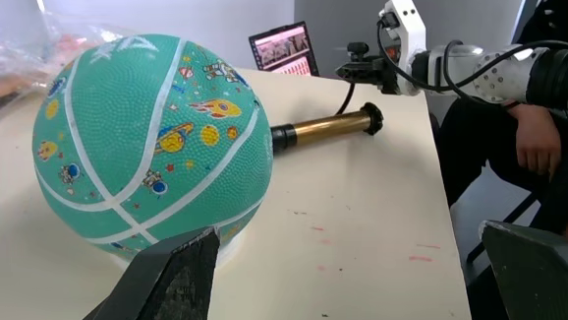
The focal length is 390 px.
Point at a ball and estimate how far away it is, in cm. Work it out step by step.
Position in the image: (153, 147)
Edges: (35, 162), (268, 126)
Size in pixels = √((268 − 35)² + (162 − 126)²) = 236 px
True size ≈ 13.7 cm
Distance from the camera = focal length × true size / size in pixels = 390 × 13.7 / 236 = 22.6 cm
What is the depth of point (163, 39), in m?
0.245
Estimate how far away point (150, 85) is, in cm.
21.6
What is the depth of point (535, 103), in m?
0.396
